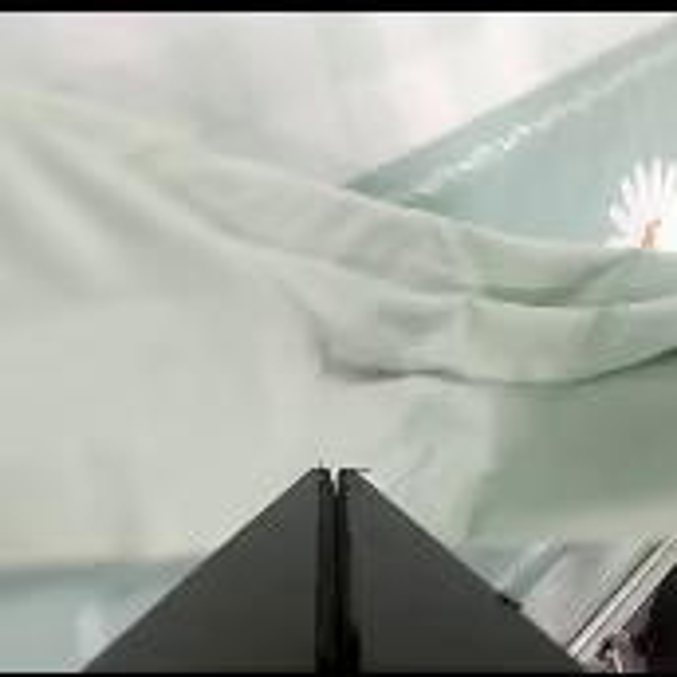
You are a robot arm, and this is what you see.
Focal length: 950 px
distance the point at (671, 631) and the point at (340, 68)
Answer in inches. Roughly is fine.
16
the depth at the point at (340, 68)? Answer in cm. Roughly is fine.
41
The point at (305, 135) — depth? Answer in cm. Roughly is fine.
40
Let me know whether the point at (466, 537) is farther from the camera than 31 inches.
No.
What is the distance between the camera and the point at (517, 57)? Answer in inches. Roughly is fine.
19
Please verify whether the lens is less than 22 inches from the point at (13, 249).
Yes.
